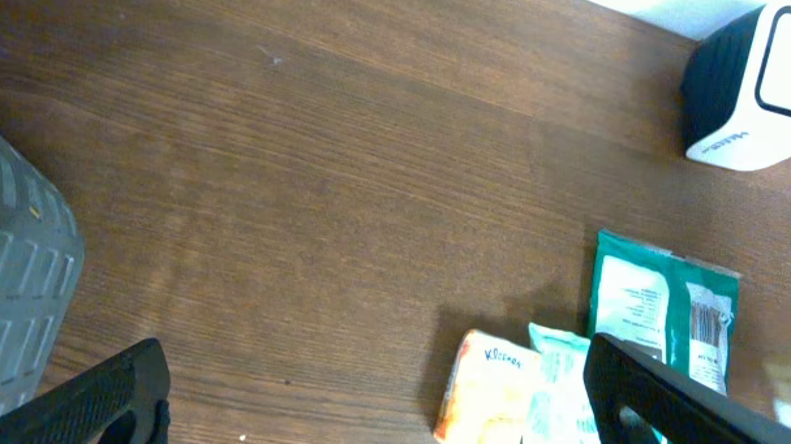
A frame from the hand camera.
Operator: Current distance from fingertips to the grey basket at [22, 249]? Roughly is fine.
Robot: 18 cm
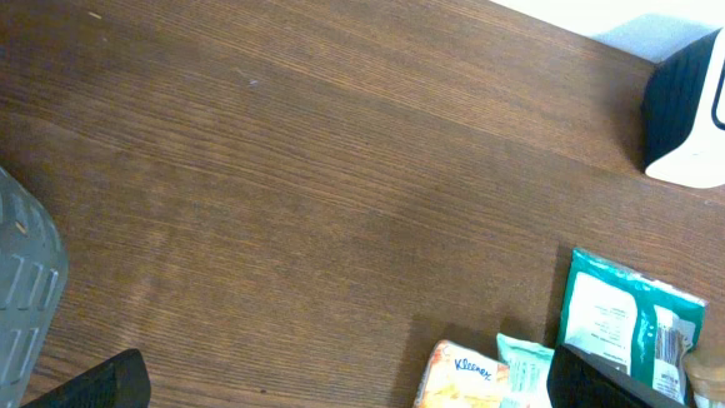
Operator: Current distance from fingertips to the grey basket at [9, 267]? Roughly is fine.
Robot: 18 cm
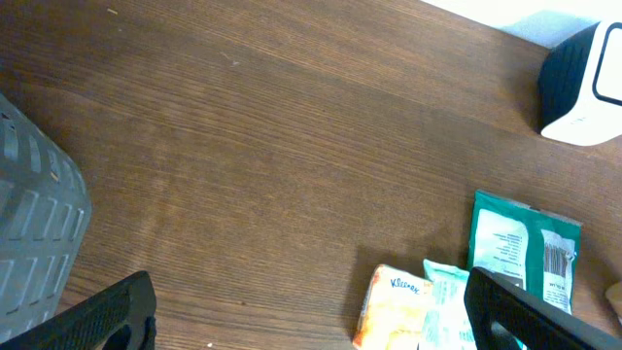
Operator: Current distance from fingertips to the grey basket at [46, 208]? Roughly is fine.
Robot: 18 cm
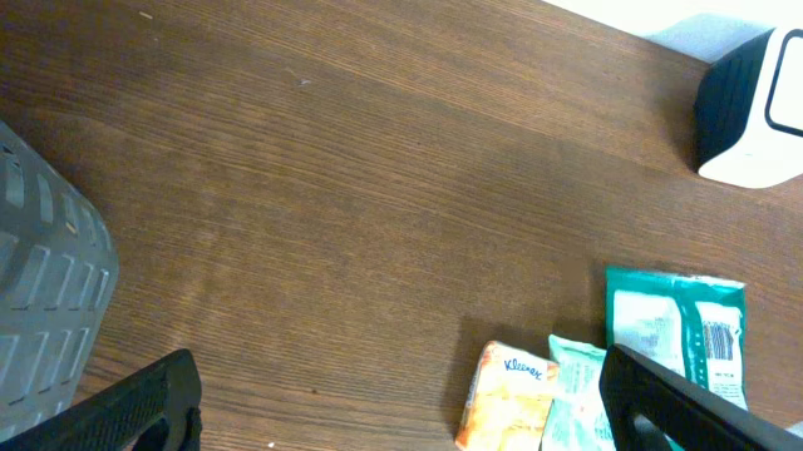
Operator: Current distance from fingertips to the grey basket at [59, 264]? Roughly is fine.
Robot: 18 cm
